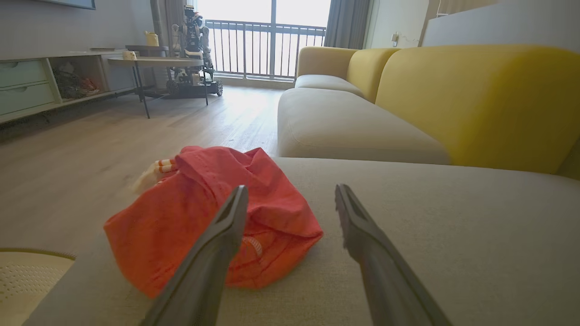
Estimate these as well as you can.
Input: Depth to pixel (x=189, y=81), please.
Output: I'd estimate 2.76 m.
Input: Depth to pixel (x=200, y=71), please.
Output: I'd estimate 2.85 m.
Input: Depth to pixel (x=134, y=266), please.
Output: I'd estimate 0.19 m.
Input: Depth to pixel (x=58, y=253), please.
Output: I'd estimate 0.48 m.
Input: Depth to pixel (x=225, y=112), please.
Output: I'd estimate 2.24 m.
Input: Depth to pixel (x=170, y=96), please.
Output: I'd estimate 2.62 m.
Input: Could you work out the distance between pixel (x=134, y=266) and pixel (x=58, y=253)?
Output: About 0.51 m, straight-line.
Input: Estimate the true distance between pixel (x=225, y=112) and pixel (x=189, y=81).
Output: roughly 0.96 m
